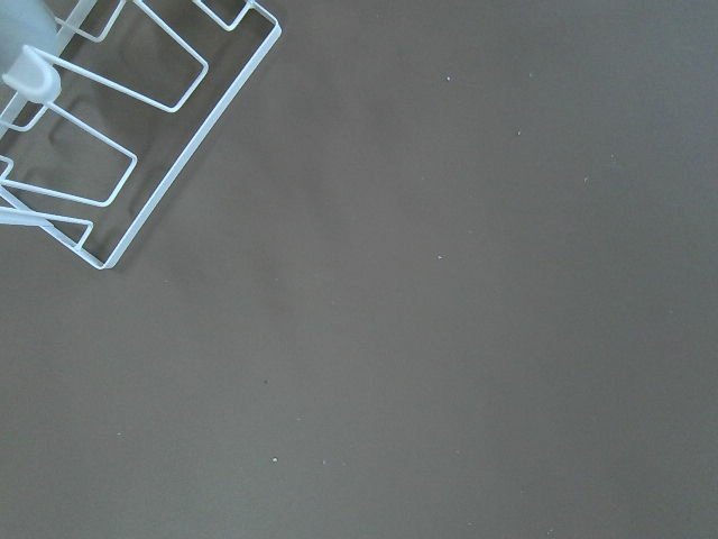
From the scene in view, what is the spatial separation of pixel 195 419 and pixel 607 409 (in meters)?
0.318

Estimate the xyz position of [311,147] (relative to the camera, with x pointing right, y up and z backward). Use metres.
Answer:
(-0.036, 0.094, -0.394)

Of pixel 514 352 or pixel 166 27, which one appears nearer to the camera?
pixel 166 27

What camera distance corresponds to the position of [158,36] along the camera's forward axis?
0.393 meters

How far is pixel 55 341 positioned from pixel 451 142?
1.131ft

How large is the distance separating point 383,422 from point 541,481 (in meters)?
0.130

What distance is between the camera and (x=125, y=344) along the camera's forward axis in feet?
1.342

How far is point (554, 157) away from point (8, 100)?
1.385 feet

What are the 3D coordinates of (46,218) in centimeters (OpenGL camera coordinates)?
(-22.3, 3.9, -37.1)

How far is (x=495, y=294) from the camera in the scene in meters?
0.396

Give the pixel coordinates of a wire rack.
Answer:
[112,135]

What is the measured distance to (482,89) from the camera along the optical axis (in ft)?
1.270

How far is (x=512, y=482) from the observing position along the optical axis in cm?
40.4

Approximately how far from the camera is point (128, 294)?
40.7cm

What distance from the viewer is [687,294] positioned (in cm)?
39.0

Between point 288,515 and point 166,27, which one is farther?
point 288,515

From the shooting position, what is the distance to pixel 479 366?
1.310 ft
